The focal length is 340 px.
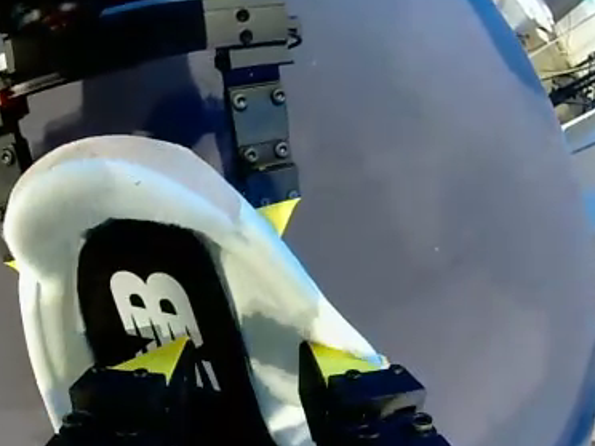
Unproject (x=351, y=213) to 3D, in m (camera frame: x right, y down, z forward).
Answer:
(0.031, -0.005, 0.193)

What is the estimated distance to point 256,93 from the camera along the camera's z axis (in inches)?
4.39

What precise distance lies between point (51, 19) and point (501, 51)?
372 mm

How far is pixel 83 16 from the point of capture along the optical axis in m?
0.068

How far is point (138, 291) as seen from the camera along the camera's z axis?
4.67 inches

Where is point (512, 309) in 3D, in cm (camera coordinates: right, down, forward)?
(17.0, 6.7, 21.9)

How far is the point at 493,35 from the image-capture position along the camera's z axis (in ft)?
0.902

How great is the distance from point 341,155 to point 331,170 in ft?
0.038

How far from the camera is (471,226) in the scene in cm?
21.7

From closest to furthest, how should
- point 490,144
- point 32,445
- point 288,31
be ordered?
point 288,31 < point 32,445 < point 490,144

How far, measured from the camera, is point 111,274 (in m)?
0.114

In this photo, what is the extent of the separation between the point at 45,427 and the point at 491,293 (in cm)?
30.2

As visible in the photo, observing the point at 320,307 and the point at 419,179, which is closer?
the point at 320,307

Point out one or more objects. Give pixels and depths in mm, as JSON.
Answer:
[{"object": "black insole", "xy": [160, 306], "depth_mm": 123}]

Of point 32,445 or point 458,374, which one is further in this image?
point 458,374

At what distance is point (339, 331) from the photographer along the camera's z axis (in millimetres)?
103

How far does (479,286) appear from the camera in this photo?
212 millimetres

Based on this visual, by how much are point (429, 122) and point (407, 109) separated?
0.020 m
